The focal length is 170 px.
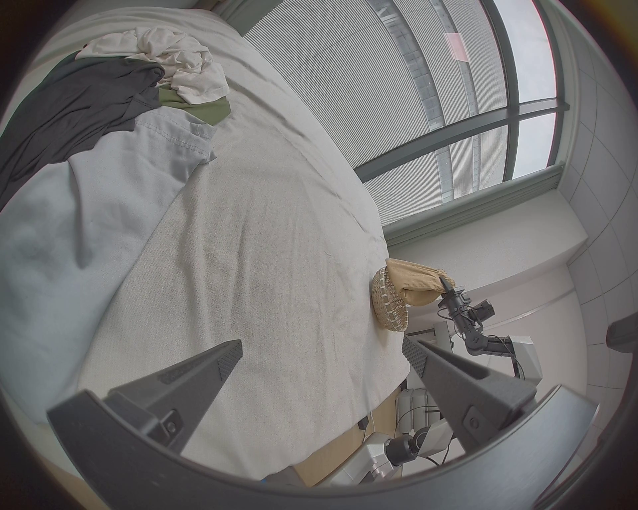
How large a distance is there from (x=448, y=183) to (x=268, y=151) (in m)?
1.74

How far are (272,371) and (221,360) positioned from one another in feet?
0.63

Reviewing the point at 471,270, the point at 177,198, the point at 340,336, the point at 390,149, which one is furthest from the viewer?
the point at 471,270

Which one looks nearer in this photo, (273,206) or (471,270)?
(273,206)

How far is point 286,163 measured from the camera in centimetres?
42.0

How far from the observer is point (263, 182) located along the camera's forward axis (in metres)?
0.33

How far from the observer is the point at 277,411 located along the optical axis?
0.632 ft

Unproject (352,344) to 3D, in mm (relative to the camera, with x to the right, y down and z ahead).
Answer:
(91, 237, 417)

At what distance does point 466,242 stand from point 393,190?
41.88 inches

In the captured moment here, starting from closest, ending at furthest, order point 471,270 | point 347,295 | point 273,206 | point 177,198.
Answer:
1. point 177,198
2. point 273,206
3. point 347,295
4. point 471,270

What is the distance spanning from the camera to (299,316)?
1.000 feet

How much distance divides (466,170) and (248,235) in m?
1.93

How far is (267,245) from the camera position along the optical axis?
29.3cm

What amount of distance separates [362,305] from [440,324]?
1.94 m

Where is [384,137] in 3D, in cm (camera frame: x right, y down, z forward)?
(52.7, -92.9, 114.7)

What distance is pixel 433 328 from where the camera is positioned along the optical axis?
72.47 inches

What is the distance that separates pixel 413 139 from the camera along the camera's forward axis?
1130 mm

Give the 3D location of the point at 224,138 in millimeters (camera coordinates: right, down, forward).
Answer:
(-179, -221, 263)

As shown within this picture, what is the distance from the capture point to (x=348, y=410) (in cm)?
31.6

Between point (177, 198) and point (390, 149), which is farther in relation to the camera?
point (390, 149)

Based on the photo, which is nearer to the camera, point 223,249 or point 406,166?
point 223,249

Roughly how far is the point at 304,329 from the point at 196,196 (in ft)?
0.92

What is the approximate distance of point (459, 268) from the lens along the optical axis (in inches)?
59.79
